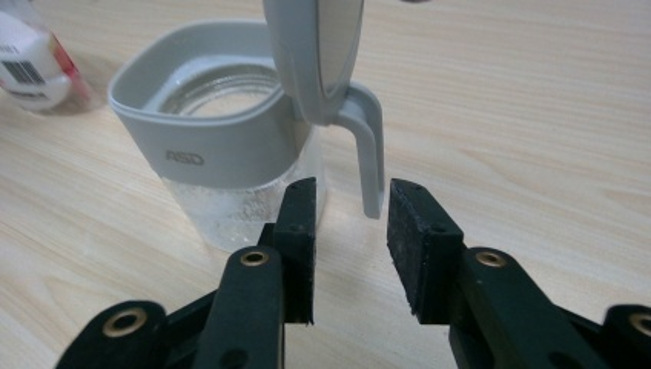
Which one is more in the foreground, the point at x=462, y=162 or the point at x=294, y=46?
Answer:
point at x=294, y=46
Need to know if the point at x=556, y=295 is further from the camera than the point at x=478, y=83. True or false?
Answer:
False
Of the point at x=31, y=343 and the point at x=92, y=212, which has the smaller depth?
Answer:
point at x=31, y=343
Report the point-to-point distance between the point at x=478, y=83 and the point at x=556, y=295. Use cm. Leave out the unit.
Answer:
18.7
how far away is the point at x=553, y=286 from the camera in this shot
Use cm. Leave out the unit.
Answer:
17.2
Let me check the distance from the point at x=462, y=162 to the point at x=294, y=46. Use cm. Leave out the unit.
Answer:
18.0
